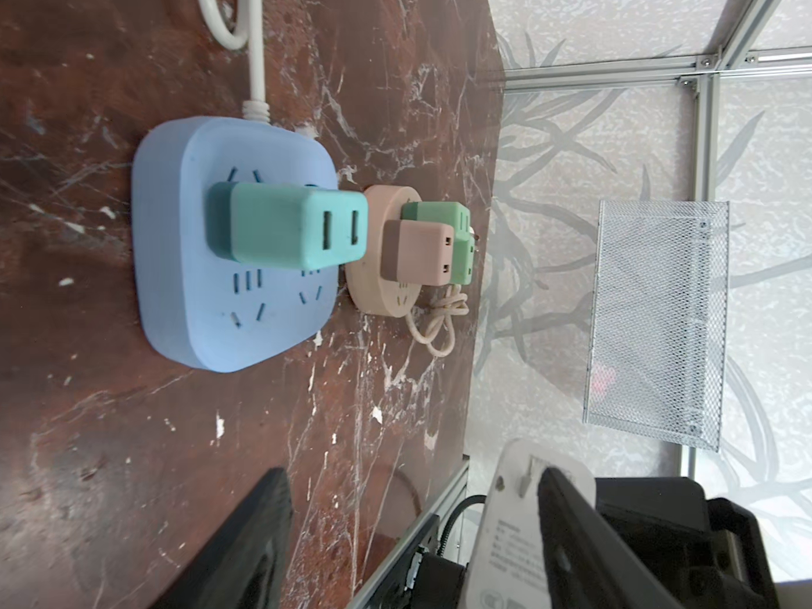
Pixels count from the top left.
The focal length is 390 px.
> Of the plug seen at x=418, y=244 and the blue power strip, which one is closer to the gripper's fingertips?
the blue power strip
> As the image shows it, is the beige round socket left or right of the blue power strip?
right
> The blue power strip is fixed in place. Closer to the camera or farther from it: which way does the beige round socket have to go to reach it?
closer
